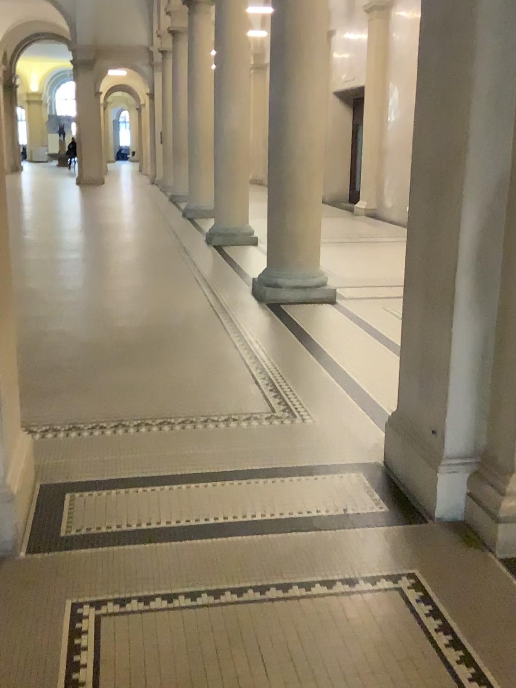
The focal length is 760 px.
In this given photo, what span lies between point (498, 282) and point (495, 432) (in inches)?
23.4

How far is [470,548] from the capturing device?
302cm

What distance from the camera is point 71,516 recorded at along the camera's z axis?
10.5 feet

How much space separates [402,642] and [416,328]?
142 cm

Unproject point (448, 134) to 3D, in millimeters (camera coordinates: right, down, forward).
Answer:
(749, -822, 2992)

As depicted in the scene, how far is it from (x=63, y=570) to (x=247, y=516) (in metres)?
0.78

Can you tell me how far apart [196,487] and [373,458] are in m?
0.92

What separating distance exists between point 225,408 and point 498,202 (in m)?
2.09

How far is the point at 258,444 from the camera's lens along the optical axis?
3.96 meters

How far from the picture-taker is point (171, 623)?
250 cm

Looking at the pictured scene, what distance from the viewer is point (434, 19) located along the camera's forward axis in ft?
10.1

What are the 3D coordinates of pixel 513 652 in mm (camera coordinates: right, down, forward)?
(776, 938, 2391)

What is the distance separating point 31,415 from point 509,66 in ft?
9.74

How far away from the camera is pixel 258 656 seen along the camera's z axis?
7.72 ft

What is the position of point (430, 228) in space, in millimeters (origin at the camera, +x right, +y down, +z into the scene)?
(728, -489, 3227)

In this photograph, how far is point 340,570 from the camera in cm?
282

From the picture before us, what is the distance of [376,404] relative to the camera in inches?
177

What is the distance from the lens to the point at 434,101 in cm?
309
